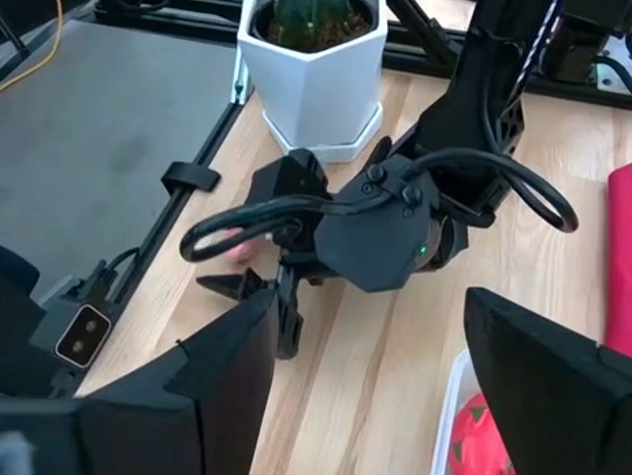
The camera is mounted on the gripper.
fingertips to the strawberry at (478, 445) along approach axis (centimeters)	12.1
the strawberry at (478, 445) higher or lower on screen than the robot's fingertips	lower
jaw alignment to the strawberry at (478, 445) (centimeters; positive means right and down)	8.6, 17.3
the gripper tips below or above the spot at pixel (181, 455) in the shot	above
